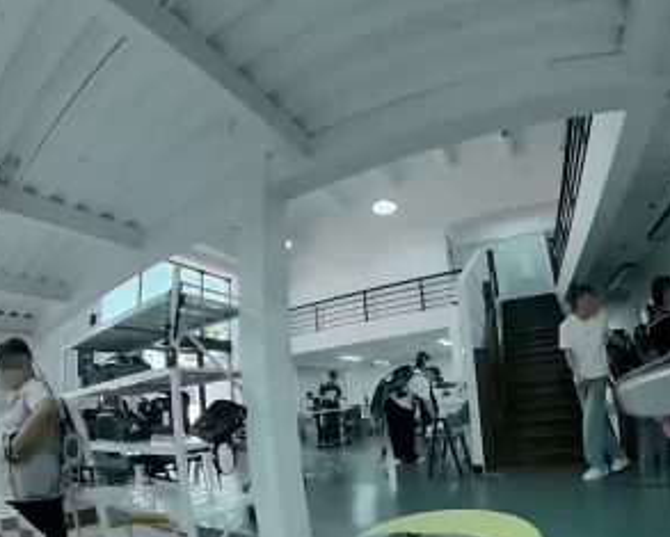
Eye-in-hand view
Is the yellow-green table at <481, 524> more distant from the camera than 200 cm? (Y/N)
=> N
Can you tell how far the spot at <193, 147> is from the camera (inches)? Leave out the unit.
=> 94.0
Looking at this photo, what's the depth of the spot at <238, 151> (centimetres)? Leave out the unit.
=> 247.8
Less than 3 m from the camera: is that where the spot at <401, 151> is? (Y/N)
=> Y
